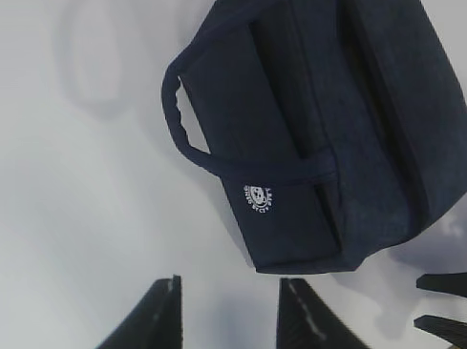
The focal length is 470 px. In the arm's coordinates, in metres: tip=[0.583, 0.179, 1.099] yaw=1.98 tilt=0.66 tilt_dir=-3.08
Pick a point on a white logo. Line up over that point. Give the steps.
White logo: pixel (259, 197)
Where the gripper would land: (135, 315)
Gap right in the image ≈ 0.075 m
Gap up in the image ≈ 0.083 m
Image right, in the arm's axes = (cos(yaw), sin(yaw)) = (cos(1.98), sin(1.98)) = (-0.398, 0.917)
Image up, in the arm's axes = (-sin(yaw), cos(yaw)) = (-0.917, -0.398)
Move = gap right × image right + gap up × image up = 0.075 × (-0.398, 0.917) + 0.083 × (-0.917, -0.398) = (-0.106, 0.036) m
Goal = tip + move = (0.583, 0.179) + (-0.106, 0.036) = (0.477, 0.215) m
Length of the move = √((-0.106)² + 0.036²) = 0.112 m
Lined up already (within 0.02 m)? 0.112 ≥ 0.02, so no
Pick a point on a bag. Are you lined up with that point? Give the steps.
Bag: pixel (342, 133)
Where the gripper would land: (135, 315)
Gap right in the image ≈ 0.104 m
Gap up in the image ≈ 0.110 m
Image right, in the arm's axes = (cos(yaw), sin(yaw)) = (cos(1.98), sin(1.98)) = (-0.398, 0.917)
Image up, in the arm's axes = (-sin(yaw), cos(yaw)) = (-0.917, -0.398)
Move = gap right × image right + gap up × image up = 0.104 × (-0.398, 0.917) + 0.110 × (-0.917, -0.398) = (-0.142, 0.052) m
Goal = tip + move = (0.583, 0.179) + (-0.142, 0.052) = (0.441, 0.231) m
Length of the move = √((-0.142)² + 0.052²) = 0.151 m
Lined up (within 0.02 m)? 0.151 ≥ 0.02, so no
